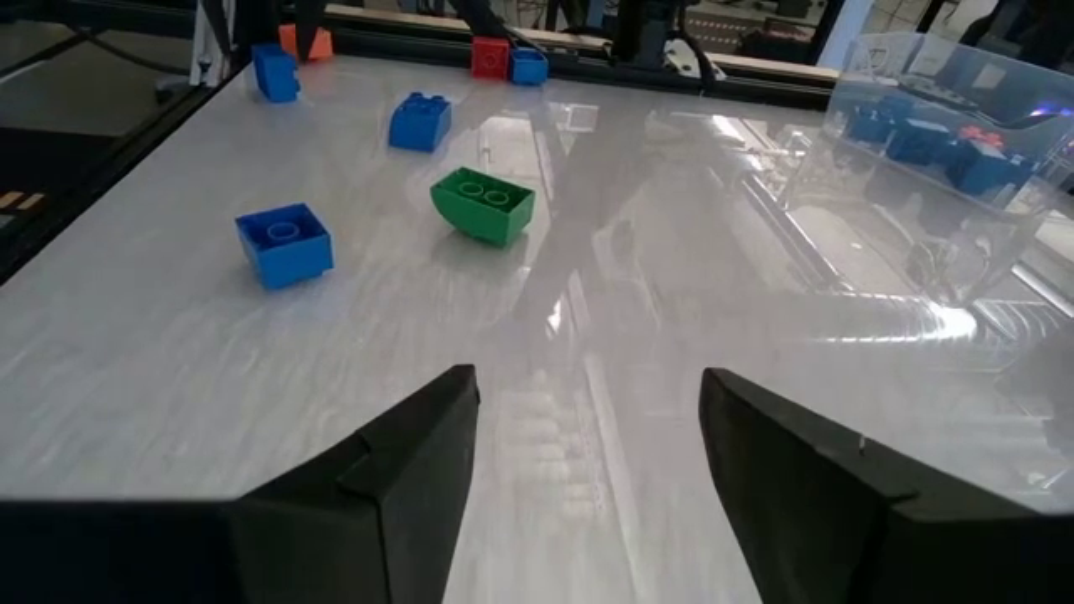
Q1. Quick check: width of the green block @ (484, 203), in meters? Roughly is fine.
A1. approximately 0.04 m

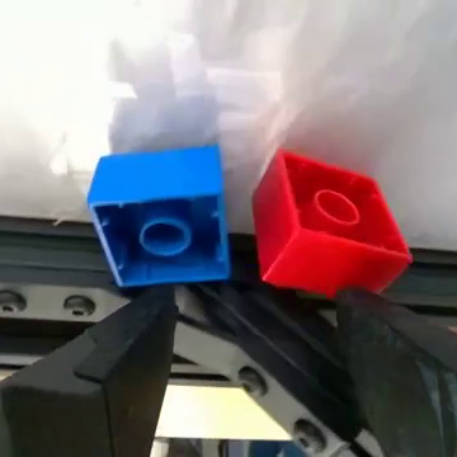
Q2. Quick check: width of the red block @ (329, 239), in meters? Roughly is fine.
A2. approximately 0.04 m

